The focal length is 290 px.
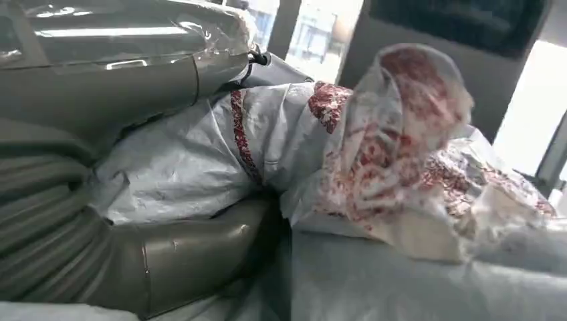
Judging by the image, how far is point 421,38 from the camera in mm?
243

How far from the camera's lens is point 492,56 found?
241 millimetres

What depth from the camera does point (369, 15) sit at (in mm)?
243

